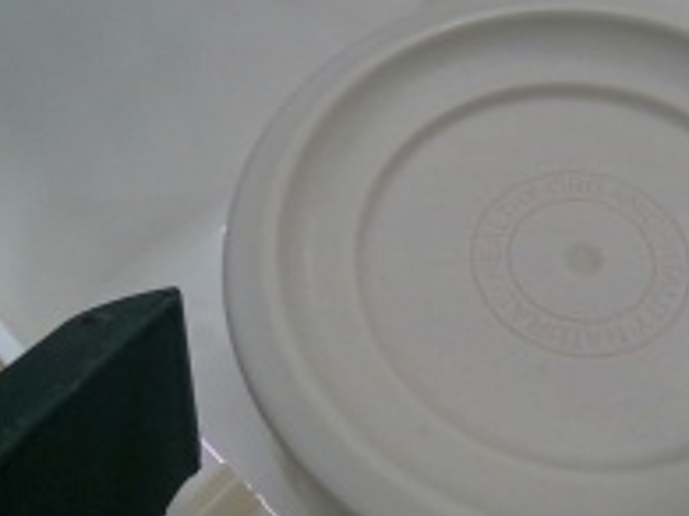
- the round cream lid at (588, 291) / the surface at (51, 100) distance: 11.0 centimeters
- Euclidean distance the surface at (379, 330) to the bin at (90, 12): 9.6 centimeters
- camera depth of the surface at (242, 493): 16.3 centimeters
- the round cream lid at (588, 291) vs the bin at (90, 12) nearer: the round cream lid
